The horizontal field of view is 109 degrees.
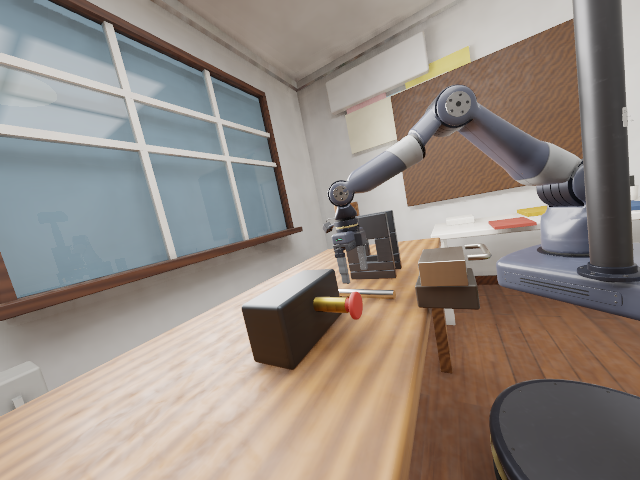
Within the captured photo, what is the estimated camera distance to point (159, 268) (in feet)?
3.81

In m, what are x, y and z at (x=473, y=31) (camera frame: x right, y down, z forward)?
(1.356, -1.841, 2.020)

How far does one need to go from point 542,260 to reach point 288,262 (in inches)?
80.63

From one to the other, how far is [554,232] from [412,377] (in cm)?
57.3

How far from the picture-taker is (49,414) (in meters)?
0.41

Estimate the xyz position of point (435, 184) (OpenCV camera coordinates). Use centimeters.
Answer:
(117.7, -56.6, 233.2)

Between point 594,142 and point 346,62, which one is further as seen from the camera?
point 346,62

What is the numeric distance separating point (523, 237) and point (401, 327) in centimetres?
241.2

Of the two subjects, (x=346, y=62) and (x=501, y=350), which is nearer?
(x=501, y=350)

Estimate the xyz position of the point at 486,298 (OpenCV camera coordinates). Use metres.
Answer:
(1.497, 0.526, 2.056)

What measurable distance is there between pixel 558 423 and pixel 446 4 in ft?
9.84

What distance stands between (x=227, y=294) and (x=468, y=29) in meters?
3.07

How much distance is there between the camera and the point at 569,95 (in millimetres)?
1776

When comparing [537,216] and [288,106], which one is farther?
[288,106]

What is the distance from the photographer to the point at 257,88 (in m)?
2.30

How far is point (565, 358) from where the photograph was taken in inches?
49.34

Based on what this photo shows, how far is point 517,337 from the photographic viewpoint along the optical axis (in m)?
1.49

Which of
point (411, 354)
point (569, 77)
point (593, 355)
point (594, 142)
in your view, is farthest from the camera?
point (569, 77)

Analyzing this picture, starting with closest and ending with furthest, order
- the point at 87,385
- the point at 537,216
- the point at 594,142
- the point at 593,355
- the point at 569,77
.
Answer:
the point at 594,142
the point at 87,385
the point at 593,355
the point at 537,216
the point at 569,77

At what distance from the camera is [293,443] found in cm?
27.0

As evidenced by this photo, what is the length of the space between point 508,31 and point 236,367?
302.9 centimetres

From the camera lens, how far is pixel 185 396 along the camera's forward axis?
389 mm

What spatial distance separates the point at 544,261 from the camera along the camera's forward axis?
0.56 m
